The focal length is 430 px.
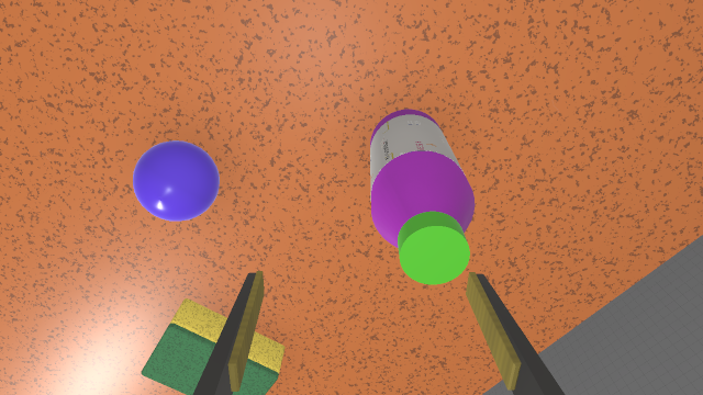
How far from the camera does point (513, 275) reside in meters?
0.365

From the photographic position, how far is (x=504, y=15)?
10.96 inches

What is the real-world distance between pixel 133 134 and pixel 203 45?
0.089 m

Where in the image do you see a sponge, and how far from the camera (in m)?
(194, 350), 0.362 m

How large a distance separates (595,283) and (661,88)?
16.3cm

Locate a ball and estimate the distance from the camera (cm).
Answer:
(176,180), 27.9 cm

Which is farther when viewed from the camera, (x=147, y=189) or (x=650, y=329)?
(x=650, y=329)

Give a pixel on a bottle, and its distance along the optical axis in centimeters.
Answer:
(420, 196), 20.0 centimeters

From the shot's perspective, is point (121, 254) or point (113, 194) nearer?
point (113, 194)

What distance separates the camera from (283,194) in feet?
1.113

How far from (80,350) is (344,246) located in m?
0.285

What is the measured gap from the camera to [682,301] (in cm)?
49.2

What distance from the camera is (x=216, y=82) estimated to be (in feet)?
0.995

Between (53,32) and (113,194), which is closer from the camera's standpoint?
(53,32)

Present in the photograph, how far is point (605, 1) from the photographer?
0.273 metres

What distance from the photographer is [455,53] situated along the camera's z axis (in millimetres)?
289

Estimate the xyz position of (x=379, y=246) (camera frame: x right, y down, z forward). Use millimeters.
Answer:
(23, 40, 357)

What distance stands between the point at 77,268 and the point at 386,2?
1.101ft

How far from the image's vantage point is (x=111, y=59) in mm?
299

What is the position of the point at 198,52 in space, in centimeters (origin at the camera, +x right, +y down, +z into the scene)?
(-10.4, -9.9, 29.5)
